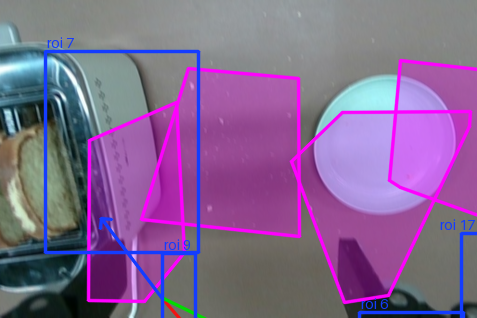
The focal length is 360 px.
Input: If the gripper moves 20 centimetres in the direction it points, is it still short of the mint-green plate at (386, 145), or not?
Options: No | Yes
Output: Yes
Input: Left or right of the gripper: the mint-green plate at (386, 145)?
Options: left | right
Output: right
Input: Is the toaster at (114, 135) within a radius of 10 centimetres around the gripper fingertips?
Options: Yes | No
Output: No
